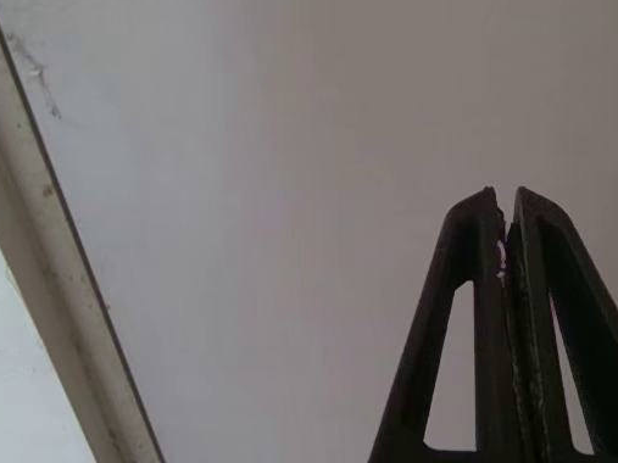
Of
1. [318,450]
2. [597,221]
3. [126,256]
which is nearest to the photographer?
[597,221]

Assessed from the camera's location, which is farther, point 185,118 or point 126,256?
point 126,256

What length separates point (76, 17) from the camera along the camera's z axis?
502 millimetres

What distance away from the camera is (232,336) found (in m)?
0.632

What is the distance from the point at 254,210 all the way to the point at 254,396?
181mm

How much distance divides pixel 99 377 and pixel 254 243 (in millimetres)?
189

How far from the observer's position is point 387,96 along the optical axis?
50.9cm

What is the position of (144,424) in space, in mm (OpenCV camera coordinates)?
(-134, 163, 695)

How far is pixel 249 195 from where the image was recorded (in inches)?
22.03

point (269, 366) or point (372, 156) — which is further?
point (269, 366)

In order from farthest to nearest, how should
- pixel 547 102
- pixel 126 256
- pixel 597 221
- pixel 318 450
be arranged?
1. pixel 318 450
2. pixel 126 256
3. pixel 597 221
4. pixel 547 102

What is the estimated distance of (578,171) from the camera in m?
0.524

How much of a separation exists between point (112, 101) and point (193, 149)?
0.057 meters

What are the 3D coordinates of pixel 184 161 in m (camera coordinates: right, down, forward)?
(-0.079, -0.046, 0.550)

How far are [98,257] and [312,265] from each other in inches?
6.04

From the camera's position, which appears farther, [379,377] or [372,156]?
[379,377]

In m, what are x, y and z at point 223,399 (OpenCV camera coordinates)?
(-0.067, 0.138, 0.670)

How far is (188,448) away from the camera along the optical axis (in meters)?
0.708

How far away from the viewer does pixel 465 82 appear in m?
0.498

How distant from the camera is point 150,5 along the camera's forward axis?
19.43 inches

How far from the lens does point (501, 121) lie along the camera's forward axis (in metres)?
0.510

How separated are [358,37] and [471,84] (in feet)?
0.251

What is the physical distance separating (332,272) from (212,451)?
0.222m
